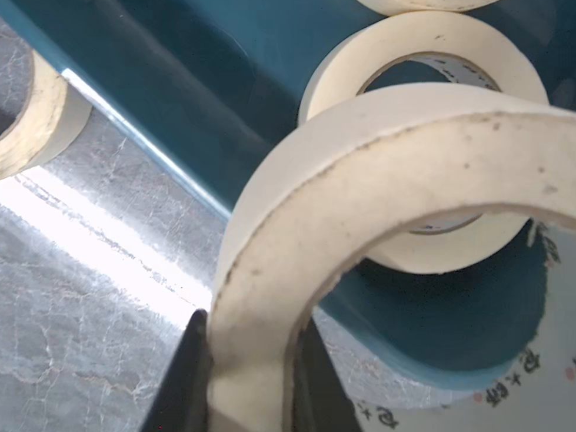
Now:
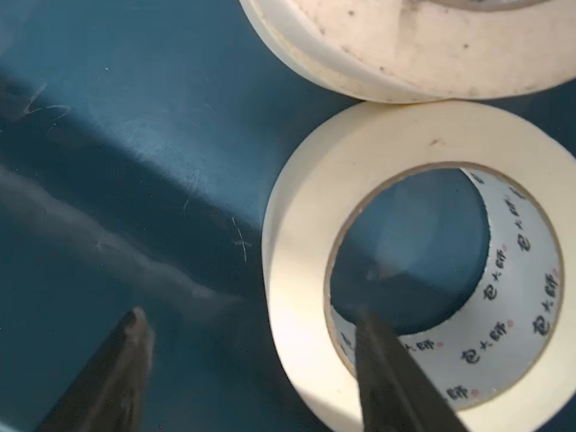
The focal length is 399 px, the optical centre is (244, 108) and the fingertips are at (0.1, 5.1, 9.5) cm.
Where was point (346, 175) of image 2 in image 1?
[374, 48]
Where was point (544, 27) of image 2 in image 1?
out of view
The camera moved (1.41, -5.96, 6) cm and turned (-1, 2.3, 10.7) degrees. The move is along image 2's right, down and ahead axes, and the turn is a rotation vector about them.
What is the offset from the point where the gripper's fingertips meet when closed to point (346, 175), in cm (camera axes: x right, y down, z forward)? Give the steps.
In image 1: (374, 48)
Lens distortion: small
Without the rotation = (374, 48) rotated by (1, -2.3, -10.7) degrees = (343, 20)
Shift in y = 20 - 175 = -155 px
Pixels from centre = 20 - 108 = -88 px
Depth = (focal length · move down - pixels from centre · move ahead) / shift = (399 · (-5.96) - (-88) · 6) / (-155) = (-2378.04 - (-528)) / (-155) = -1850.04 / (-155) = 11.9 cm
Right of the camera = (x - centre x) · depth / focal length = (346 - 244) · 11.9 / 399 = 3.0 cm
Down from the camera = (y - centre y) · depth / focal length = (175 - 108) · 11.9 / 399 = 2.0 cm
Offset = (right, down, depth) - fingertips = (3.0, 2.0, 11.9) - (0.1, 5.1, 9.5) = (2.9, -3.1, 2.4) cm
If I closed now, would that point be between the fingertips? no
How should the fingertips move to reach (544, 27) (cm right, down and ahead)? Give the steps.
In image 1: out of view, so can't triangulate
Depth ≈ 8.9 cm
Right of the camera = (x - centre x) · depth / focal length = (544 - 244) · 8.9 / 399 = 6.7 cm
Down from the camera = (y - centre y) · depth / focal length = (27 - 108) · 8.9 / 399 = -1.8 cm
Offset = (right, down, depth) - fingertips = (6.7, -1.8, 8.9) - (0.1, 5.1, 9.5) = (6.6, -6.9, -0.6) cm
If I closed now, would that point be between the fingertips? no
